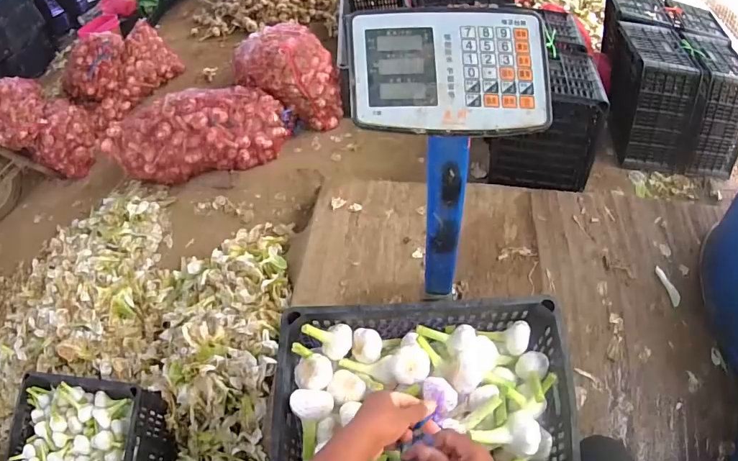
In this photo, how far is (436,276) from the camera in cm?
84.9

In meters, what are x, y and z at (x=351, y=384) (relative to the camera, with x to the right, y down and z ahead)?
(-0.023, 0.230, 0.637)

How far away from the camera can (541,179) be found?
123.3cm

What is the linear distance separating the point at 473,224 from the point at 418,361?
1.997 feet

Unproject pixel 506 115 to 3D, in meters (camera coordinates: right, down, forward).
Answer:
(0.167, -0.138, 0.503)

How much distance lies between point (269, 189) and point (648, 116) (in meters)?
1.36

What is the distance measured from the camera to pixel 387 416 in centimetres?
49.2

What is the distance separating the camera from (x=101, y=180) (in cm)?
164.5

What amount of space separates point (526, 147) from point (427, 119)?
72.9 cm

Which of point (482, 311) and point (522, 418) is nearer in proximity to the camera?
point (522, 418)

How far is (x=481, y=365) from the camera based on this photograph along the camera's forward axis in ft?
2.11

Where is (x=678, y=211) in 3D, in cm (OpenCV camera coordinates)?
(103.4, -8.6, 121.2)

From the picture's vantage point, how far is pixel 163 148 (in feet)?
4.58

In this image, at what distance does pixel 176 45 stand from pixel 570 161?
2.27m

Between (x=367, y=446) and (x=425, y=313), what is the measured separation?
27.7 centimetres

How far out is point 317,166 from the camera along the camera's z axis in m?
1.49

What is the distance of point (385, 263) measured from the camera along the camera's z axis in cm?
112.0

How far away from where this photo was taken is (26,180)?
1737 mm

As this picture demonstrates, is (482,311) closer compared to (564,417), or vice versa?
(564,417)

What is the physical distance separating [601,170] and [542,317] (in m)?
1.10
